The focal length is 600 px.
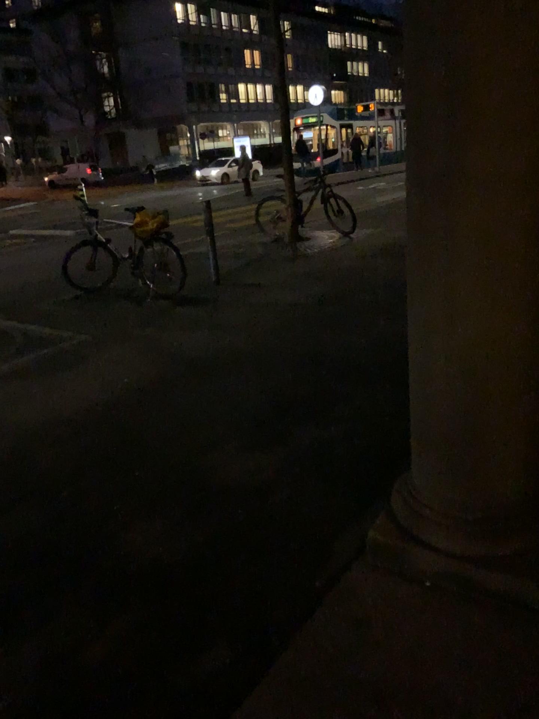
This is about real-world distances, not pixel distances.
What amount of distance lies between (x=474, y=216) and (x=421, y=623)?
1.20m

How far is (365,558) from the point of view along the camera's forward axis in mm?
2100

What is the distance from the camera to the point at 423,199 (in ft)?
5.52

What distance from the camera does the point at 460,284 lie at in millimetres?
1688

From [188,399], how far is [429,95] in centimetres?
253

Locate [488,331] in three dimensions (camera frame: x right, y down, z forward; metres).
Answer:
(0.63, -0.06, 1.71)

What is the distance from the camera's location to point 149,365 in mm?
4387

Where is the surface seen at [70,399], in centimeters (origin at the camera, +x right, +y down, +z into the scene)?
(-129, 31, 392)

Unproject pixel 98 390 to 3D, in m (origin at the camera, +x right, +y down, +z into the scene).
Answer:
(-1.14, 0.26, 4.02)

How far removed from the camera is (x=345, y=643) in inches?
69.5

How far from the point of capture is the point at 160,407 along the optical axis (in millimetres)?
3648

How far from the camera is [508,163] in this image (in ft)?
5.11

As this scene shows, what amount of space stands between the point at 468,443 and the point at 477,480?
5.1 inches

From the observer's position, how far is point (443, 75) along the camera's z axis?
1.53 meters

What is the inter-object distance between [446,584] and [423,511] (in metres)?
0.23

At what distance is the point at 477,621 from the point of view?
1.79 meters
